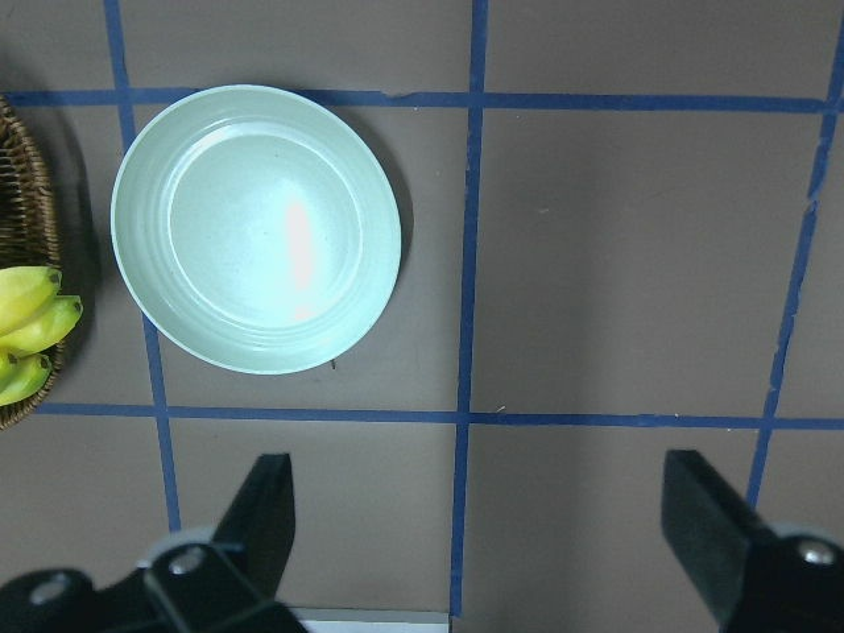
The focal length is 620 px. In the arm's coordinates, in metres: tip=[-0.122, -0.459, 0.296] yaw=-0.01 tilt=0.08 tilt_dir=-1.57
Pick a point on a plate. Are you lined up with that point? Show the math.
Plate: pixel (256, 234)
Going straight down, the gripper lands at: (456, 251)
Gap right in the image ~ -0.141 m
Gap up in the image ~ 0.017 m
Image right, in the arm's axes = (cos(yaw), sin(yaw)) = (cos(-0.01), sin(-0.01)) = (1.000, -0.010)
Image up, in the arm's axes = (-sin(yaw), cos(yaw)) = (0.010, 1.000)
Move = gap right * image right + gap up * image up = -0.141 * (1.000, -0.010) + 0.017 * (0.010, 1.000) = (-0.141, 0.018) m
Target = tip + move = (-0.122, -0.459) + (-0.141, 0.018) = (-0.263, -0.441) m
Distance to move = sqrt((-0.141)**2 + 0.018**2) = 0.142 m
Lined up (within 0.02 m)? 0.142 >= 0.02, so no
